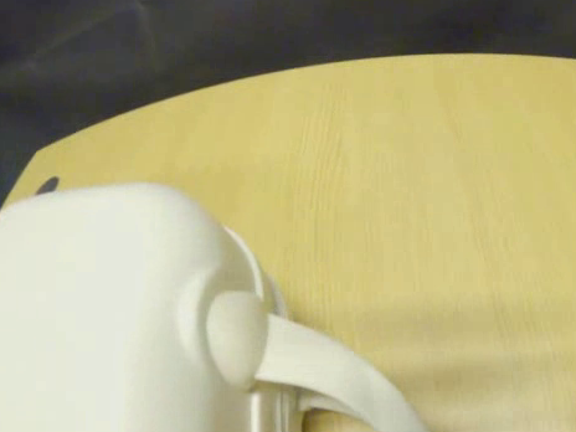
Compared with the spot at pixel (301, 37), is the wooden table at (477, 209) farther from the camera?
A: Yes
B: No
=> B
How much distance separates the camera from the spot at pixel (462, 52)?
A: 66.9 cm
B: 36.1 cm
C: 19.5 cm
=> A
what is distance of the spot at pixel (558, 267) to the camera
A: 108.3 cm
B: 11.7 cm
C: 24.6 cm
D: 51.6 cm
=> C
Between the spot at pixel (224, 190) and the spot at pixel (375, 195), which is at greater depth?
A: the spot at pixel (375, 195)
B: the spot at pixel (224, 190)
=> B
